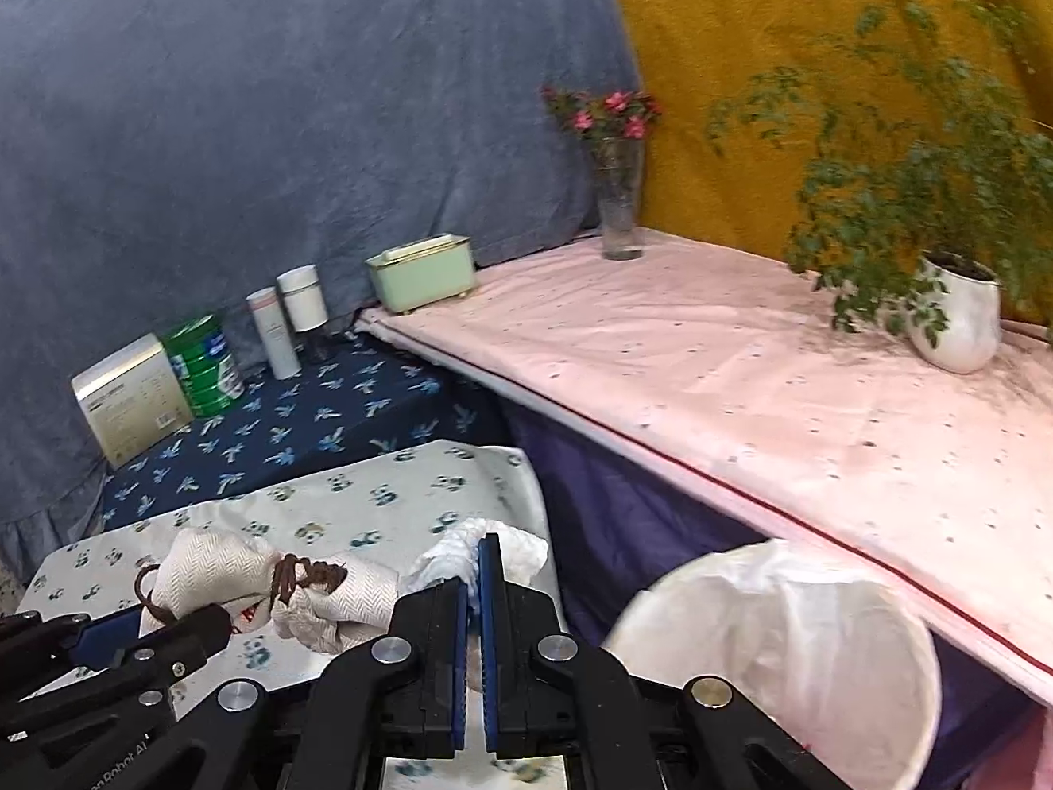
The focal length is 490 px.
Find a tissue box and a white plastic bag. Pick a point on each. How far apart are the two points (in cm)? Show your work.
Tissue box: pixel (424, 271), depth ~ 89.1 cm
White plastic bag: pixel (809, 637), depth ~ 30.8 cm
Gap across the image ~ 59.5 cm
Depth gap = 89.1 - 30.8 = 58.3 cm
Distance = sqrt(gap across the image**2 + depth gap**2) = sqrt(59.5**2 + 58.3**2) = 83.3 cm
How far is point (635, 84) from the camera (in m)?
0.834
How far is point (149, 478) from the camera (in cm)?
73.2
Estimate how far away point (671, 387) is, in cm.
51.8
